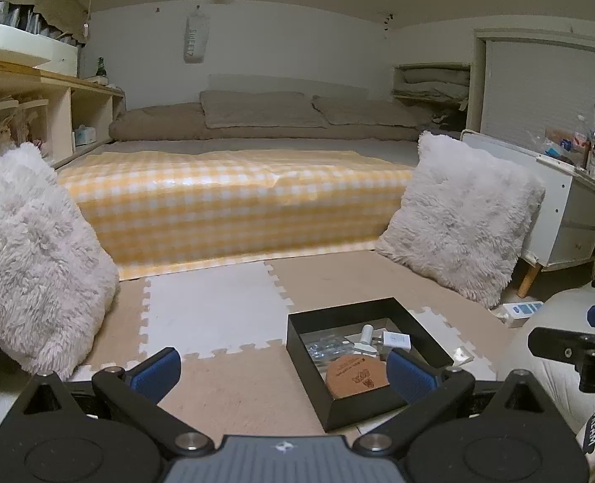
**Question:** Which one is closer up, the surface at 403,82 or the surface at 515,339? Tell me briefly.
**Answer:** the surface at 515,339

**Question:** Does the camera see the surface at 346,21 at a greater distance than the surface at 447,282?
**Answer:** Yep.

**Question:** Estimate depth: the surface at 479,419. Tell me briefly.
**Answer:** About 5.8 centimeters.

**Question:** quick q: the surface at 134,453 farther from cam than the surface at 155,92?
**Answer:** Nope.

